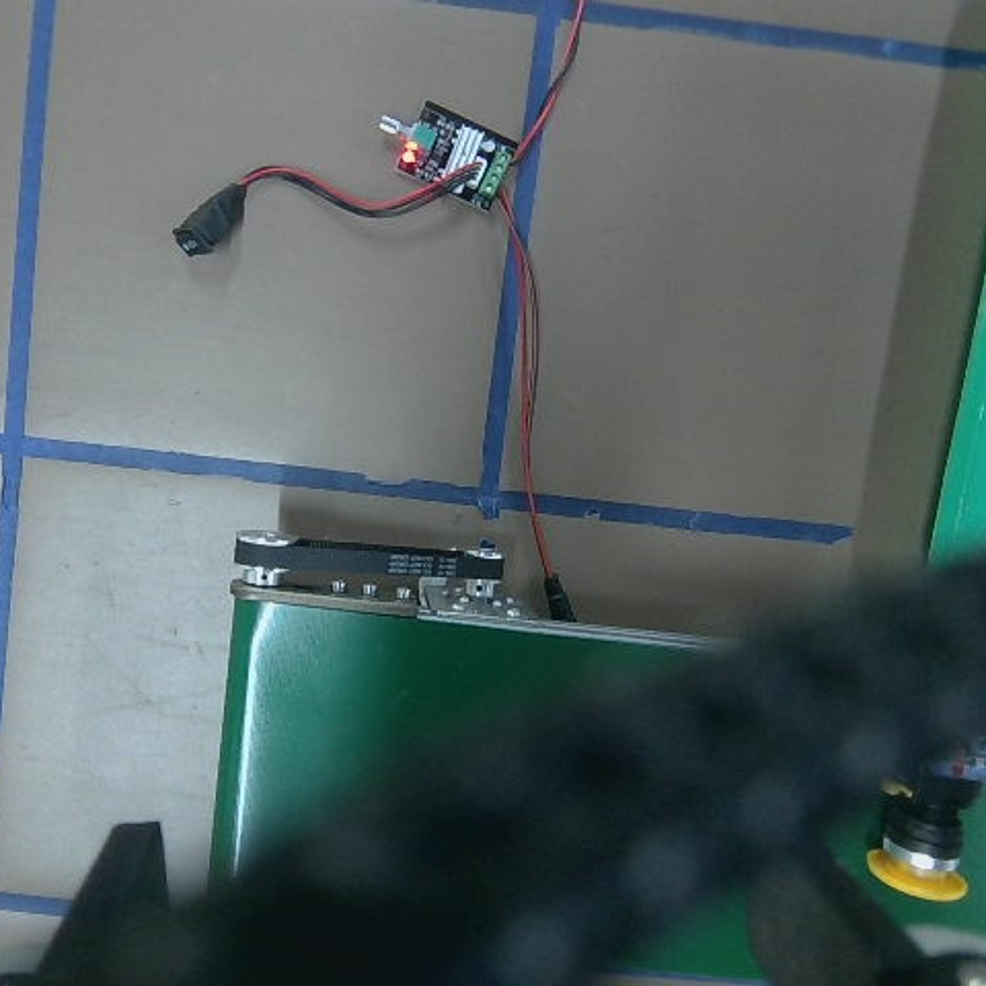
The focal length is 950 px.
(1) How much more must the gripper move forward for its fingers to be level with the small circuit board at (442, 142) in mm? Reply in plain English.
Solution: Approx. 318 millimetres.
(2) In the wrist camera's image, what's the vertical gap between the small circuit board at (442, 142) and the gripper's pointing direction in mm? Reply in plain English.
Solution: Offset is 192 millimetres up.
